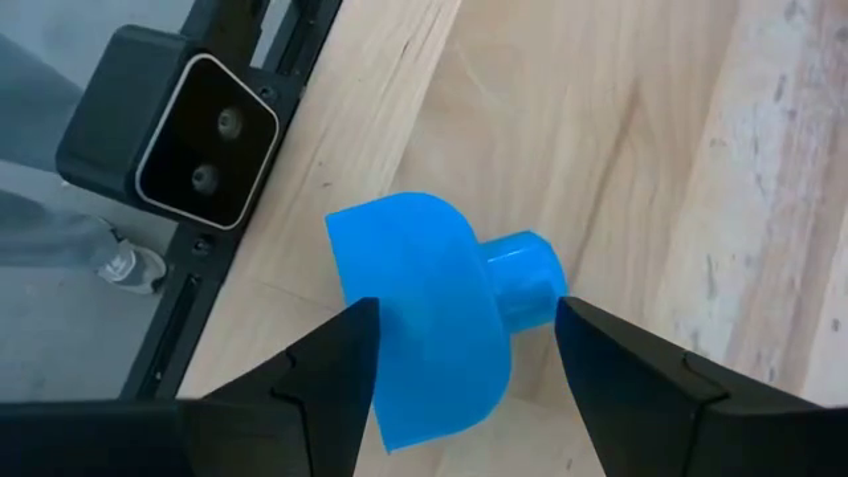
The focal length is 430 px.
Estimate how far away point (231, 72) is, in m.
0.12
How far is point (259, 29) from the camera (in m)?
0.14
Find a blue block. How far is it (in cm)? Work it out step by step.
Position in the image: (424, 312)
Endpoints: (429, 193), (488, 415)
Span in pixels = √((488 - 429)² + (415 - 193)²) = 230 px
Actual span ≈ 5.7 cm
Depth = focal length × actual span / span in pixels = 430 × 5.7 / 230 = 10.7 cm
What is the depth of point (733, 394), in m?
0.06
